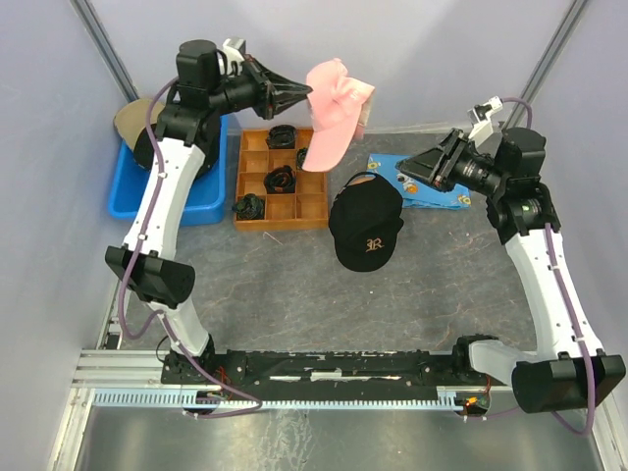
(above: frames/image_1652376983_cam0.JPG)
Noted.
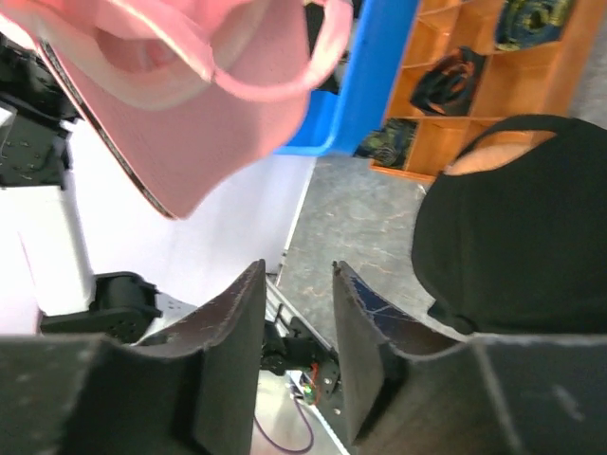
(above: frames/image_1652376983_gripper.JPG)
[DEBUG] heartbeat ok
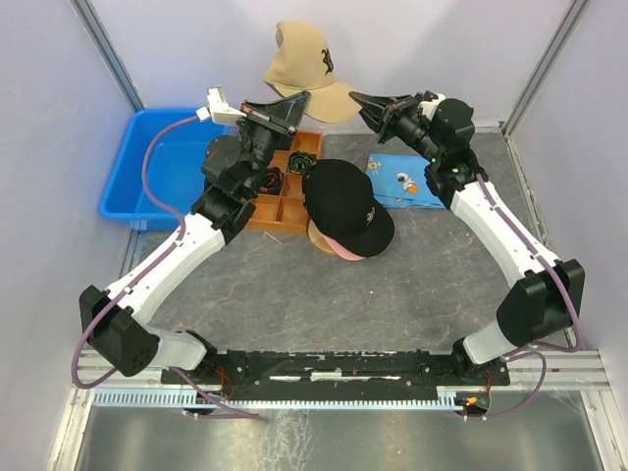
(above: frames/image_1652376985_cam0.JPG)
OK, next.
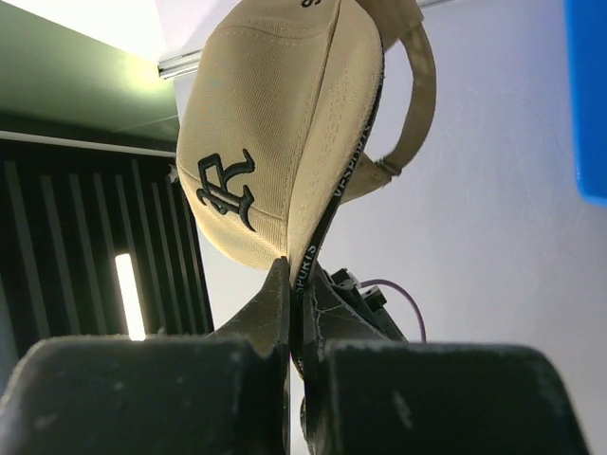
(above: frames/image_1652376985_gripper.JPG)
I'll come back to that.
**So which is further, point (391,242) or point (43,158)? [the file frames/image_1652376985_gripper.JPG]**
Point (43,158)

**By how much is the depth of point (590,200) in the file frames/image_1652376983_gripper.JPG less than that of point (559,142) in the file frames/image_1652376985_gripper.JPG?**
0.463 meters

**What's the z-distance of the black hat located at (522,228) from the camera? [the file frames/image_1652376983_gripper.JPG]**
0.217 meters

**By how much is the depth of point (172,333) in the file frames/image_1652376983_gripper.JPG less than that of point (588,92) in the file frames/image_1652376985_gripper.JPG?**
0.543 meters

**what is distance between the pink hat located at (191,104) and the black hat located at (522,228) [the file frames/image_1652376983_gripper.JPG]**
0.213 meters

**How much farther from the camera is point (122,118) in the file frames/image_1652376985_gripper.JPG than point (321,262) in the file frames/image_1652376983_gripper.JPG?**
0.924 meters

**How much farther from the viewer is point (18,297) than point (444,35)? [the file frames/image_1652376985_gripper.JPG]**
0.821 meters

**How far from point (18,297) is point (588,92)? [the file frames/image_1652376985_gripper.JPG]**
1.962 meters

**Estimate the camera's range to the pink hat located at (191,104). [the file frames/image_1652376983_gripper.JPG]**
0.227 meters

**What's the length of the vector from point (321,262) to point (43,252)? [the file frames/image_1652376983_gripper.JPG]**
0.498 meters

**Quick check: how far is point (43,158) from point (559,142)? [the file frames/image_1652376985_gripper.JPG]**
2.007 meters

